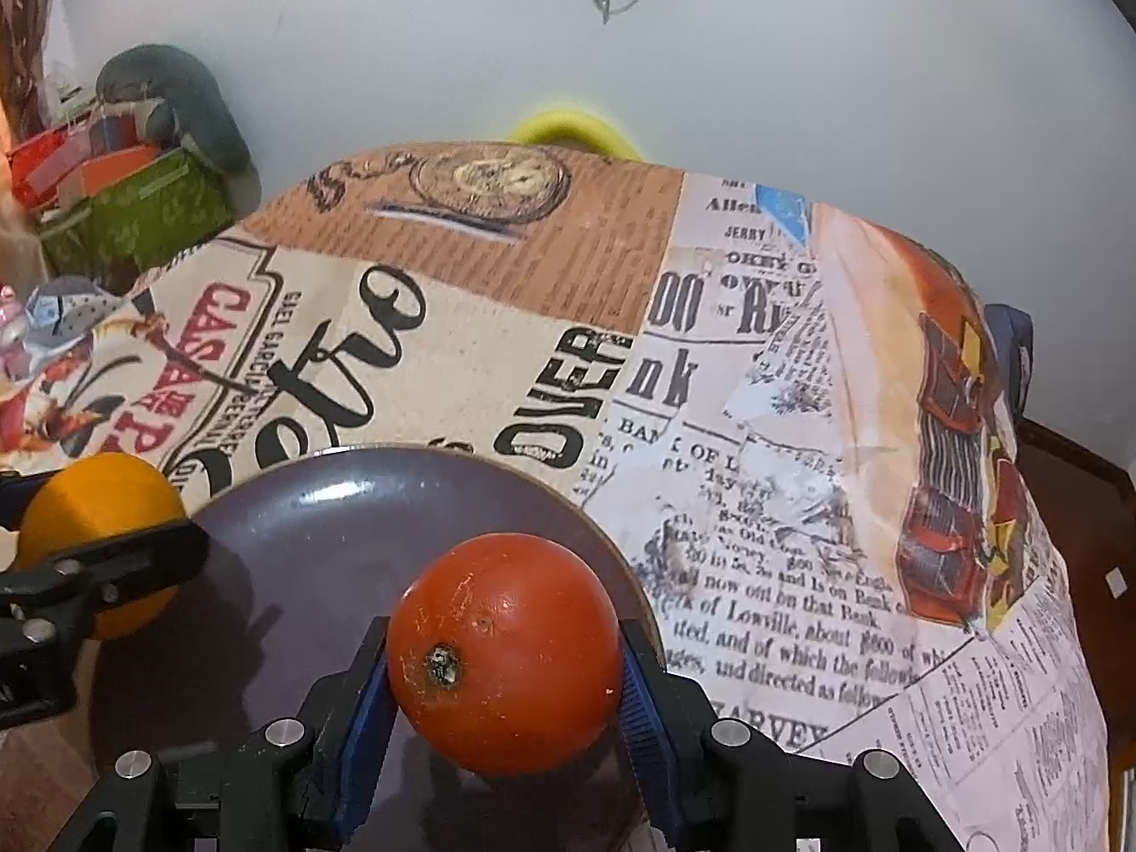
The physical width of the tomato seen at [505, 638] comes out to 4.5 cm.
The range from the camera to the orange seen at [99, 496] is 12.3 cm.
The range from the camera to the tomato seen at [505, 638] is 8.8 cm.
The Euclidean distance from the tomato seen at [505, 638] to the orange seen at [99, 496] measures 12.8 cm.
